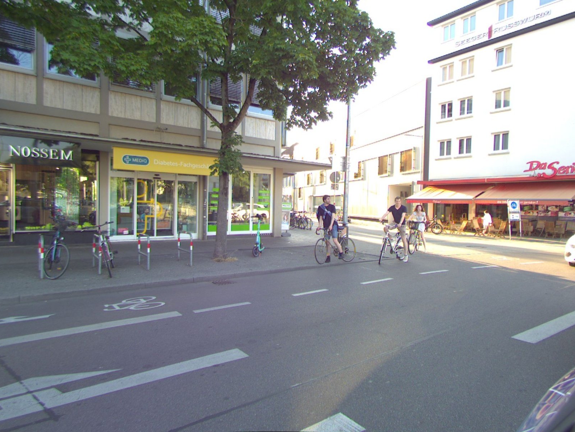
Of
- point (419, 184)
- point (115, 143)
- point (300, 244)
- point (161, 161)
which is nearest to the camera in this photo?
point (115, 143)

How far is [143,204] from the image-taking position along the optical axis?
15361 millimetres

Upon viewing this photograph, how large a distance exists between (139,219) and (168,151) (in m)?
3.12

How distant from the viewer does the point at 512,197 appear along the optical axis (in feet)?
70.2

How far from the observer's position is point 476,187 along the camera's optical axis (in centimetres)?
2490

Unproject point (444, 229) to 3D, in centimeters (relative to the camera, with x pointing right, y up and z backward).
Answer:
(1007, -83, -2345)

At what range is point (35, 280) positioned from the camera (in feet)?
21.8

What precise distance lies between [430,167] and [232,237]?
66.7 feet

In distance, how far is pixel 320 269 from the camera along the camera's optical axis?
9111 millimetres

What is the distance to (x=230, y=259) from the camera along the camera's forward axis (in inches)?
380

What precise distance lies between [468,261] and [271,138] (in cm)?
927

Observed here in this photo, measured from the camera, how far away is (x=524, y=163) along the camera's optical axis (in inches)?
940

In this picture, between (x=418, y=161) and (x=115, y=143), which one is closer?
(x=115, y=143)

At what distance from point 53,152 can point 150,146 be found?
260 cm

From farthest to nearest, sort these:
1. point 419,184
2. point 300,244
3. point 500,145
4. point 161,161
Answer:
point 419,184, point 500,145, point 300,244, point 161,161

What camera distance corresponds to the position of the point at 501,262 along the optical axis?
33.9 feet

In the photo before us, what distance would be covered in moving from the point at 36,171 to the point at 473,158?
87.1 feet

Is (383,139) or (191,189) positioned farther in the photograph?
(383,139)

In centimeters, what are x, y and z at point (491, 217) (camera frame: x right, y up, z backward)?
(1250, -10, -2243)

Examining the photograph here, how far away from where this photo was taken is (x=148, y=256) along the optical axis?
9.68 metres

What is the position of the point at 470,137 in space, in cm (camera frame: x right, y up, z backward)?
(1363, 563, -2704)

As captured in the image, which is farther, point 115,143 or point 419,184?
point 419,184

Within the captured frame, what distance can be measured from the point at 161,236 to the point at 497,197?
19.5 metres
